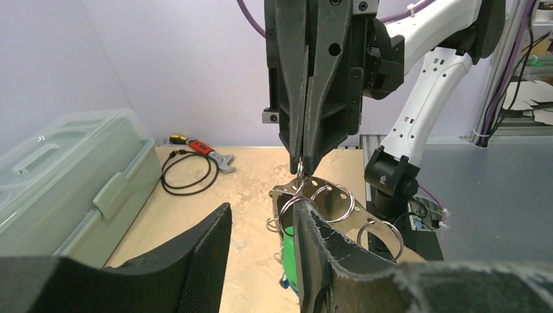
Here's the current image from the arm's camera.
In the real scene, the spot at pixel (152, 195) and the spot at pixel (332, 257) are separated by 0.737 m, point to point.
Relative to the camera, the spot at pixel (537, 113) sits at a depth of 0.795 m.
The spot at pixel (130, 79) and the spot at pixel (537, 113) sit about 1.214 m from each other.
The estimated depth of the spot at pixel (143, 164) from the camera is 0.682 m.
